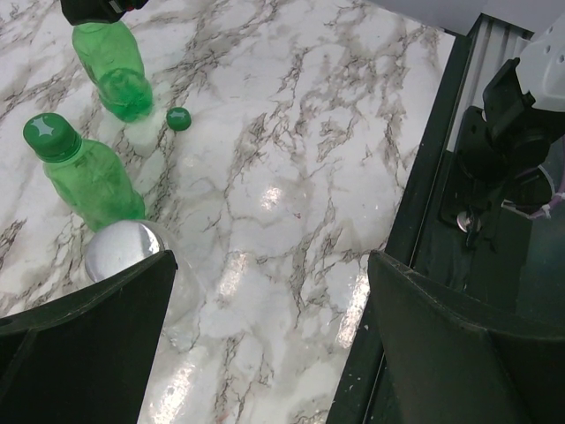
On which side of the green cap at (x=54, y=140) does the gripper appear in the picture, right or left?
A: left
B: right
B
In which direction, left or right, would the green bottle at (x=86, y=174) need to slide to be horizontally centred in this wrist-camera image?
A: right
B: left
A
